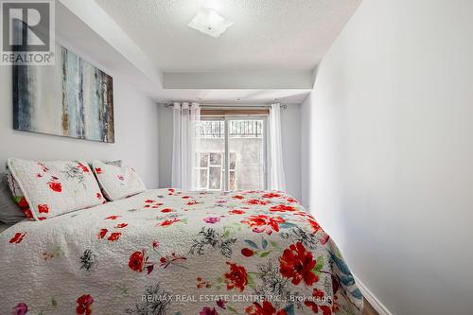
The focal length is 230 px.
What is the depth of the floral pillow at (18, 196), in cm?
129.8
